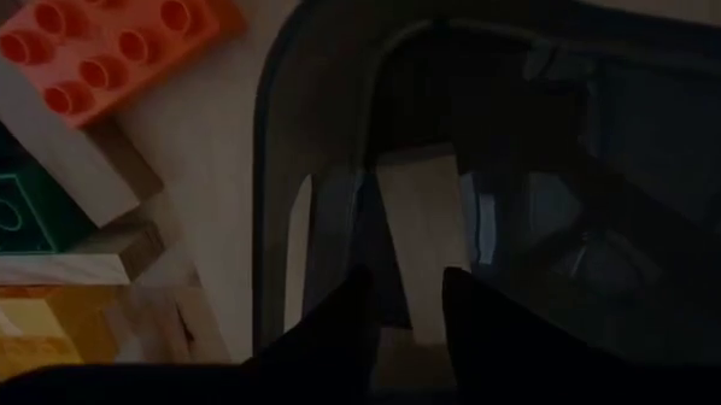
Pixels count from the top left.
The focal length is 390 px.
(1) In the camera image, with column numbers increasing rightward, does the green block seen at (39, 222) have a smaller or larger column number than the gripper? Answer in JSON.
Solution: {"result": "smaller"}
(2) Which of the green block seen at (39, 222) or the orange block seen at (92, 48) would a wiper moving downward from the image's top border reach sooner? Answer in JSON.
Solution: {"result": "the orange block"}
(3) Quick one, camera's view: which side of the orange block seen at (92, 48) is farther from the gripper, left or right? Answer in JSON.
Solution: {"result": "left"}
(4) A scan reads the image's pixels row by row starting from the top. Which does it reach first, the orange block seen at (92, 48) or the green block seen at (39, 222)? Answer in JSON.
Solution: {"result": "the orange block"}
